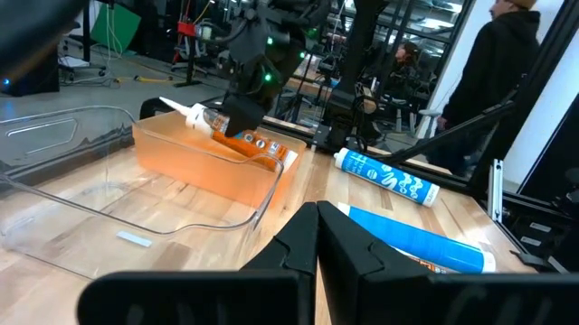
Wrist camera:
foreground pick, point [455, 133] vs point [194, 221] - Point [194, 221].
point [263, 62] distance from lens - 0.402 meters.
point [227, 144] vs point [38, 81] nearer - Point [227, 144].
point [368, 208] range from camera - 0.536 meters.
